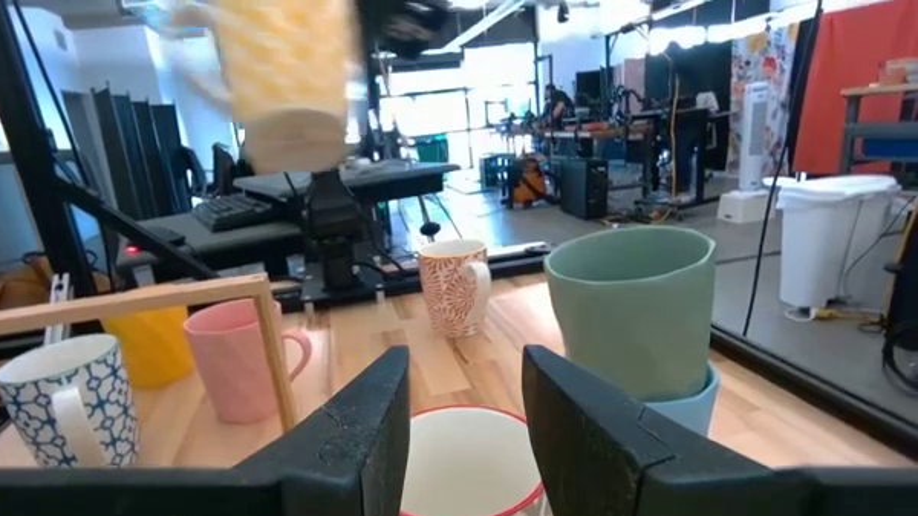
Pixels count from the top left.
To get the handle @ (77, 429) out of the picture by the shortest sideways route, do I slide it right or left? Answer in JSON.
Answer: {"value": "left"}
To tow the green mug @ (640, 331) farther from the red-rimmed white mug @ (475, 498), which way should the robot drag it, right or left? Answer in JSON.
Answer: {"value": "right"}
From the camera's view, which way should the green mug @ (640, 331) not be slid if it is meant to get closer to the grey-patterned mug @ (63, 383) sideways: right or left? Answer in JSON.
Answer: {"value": "right"}
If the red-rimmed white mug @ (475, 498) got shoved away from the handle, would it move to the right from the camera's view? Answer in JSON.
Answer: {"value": "yes"}
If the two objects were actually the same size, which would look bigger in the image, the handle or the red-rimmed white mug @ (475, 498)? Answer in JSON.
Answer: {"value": "the red-rimmed white mug"}
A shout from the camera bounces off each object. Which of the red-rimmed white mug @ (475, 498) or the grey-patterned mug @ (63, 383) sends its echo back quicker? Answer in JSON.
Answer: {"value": "the red-rimmed white mug"}
